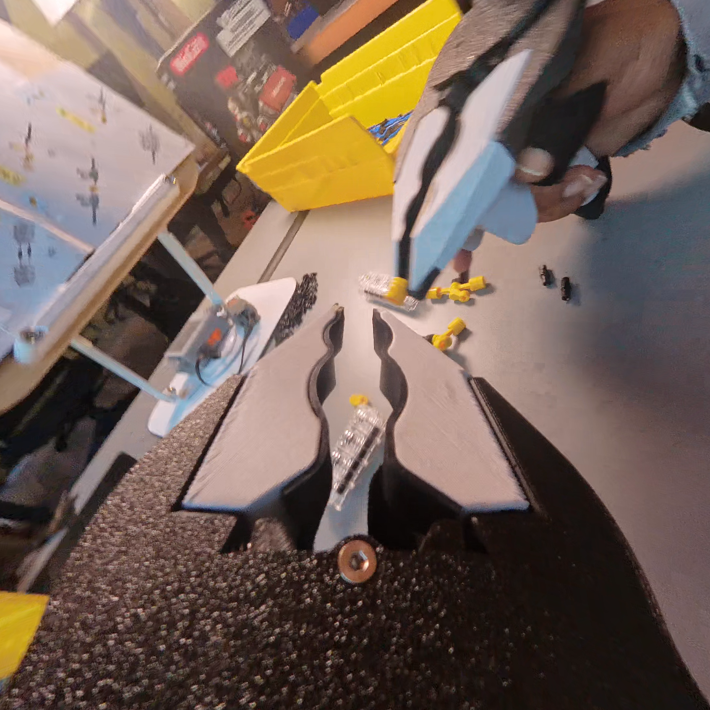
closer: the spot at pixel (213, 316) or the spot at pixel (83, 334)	The spot at pixel (213, 316).
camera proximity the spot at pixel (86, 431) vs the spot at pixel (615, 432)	The spot at pixel (615, 432).
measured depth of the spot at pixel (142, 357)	2.70 meters.
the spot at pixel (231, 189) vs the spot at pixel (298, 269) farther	The spot at pixel (231, 189).
